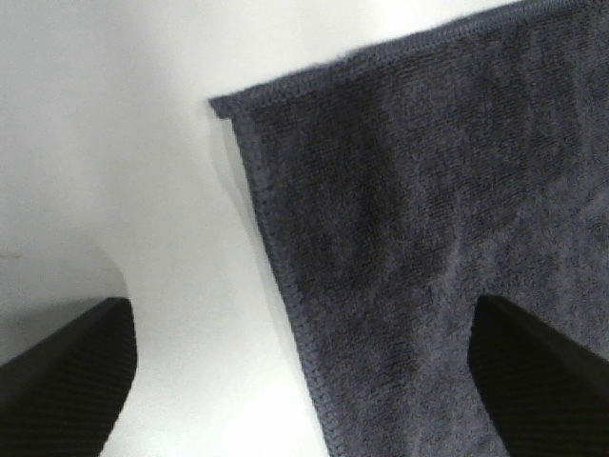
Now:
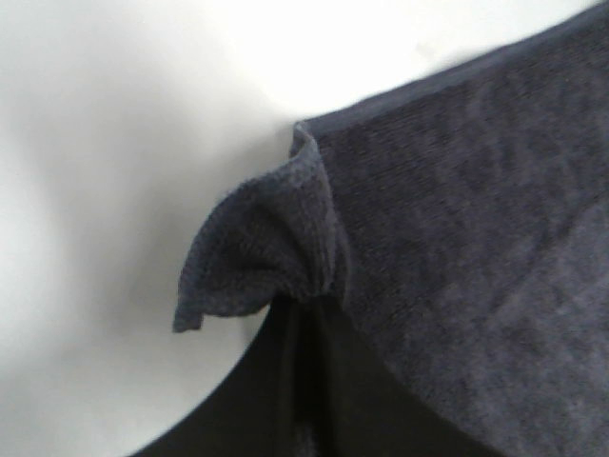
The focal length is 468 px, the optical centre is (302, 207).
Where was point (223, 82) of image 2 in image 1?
out of view
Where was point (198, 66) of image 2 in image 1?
out of view
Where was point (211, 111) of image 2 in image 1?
out of view
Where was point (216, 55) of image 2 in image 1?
out of view
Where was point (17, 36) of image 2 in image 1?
out of view
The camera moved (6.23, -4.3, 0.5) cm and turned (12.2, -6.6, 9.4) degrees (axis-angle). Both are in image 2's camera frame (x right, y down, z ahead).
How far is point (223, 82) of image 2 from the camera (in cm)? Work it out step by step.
In image 1: out of view, so can't triangulate
Depth by eye ≈ 14.7 cm
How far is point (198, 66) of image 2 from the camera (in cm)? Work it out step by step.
In image 1: out of view, so can't triangulate
Depth by eye ≈ 14.5 cm
